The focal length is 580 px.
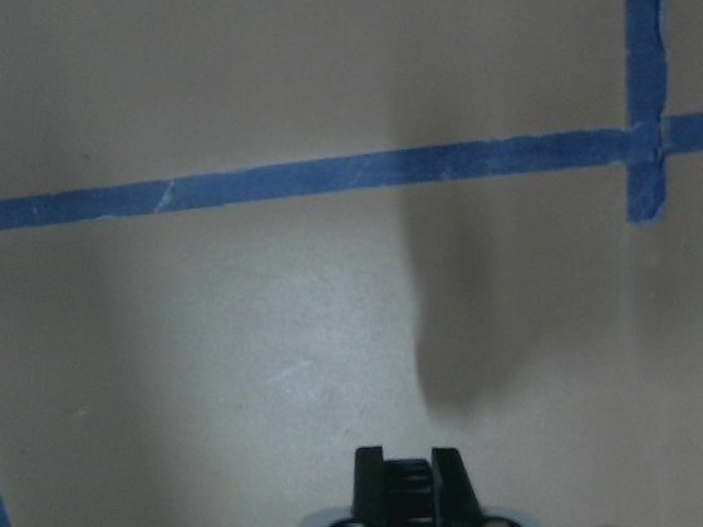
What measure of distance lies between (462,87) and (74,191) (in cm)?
12.7

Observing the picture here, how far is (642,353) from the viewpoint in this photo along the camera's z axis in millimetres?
167

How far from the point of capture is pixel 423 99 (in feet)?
0.533

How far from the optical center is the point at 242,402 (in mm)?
198

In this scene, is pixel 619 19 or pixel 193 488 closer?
pixel 619 19

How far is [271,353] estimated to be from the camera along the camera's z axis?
0.192 m

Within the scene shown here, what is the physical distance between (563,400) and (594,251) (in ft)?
0.154

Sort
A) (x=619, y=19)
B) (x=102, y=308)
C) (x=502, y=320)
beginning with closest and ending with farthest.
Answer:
(x=619, y=19)
(x=502, y=320)
(x=102, y=308)

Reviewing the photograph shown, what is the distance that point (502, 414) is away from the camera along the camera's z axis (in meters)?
0.180

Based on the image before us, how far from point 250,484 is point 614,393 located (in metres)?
0.126

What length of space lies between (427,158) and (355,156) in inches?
0.82

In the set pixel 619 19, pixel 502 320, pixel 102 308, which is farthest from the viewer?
pixel 102 308

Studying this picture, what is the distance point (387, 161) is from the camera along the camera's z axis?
0.169 metres

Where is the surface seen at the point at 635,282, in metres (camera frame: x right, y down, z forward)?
(0.080, 0.005, 0.163)

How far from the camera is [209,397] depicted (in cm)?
20.1

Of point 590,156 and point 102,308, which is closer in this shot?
point 590,156

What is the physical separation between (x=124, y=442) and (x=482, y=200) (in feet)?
0.502

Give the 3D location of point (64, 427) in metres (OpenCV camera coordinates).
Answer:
(-0.106, 0.061, 0.217)

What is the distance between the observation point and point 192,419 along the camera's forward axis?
204 mm

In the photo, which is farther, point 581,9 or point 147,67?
point 147,67

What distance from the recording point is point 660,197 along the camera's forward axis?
0.512 feet

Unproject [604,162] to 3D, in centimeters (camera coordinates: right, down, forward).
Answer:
(6.8, -2.7, 15.7)

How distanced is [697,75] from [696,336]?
0.233ft
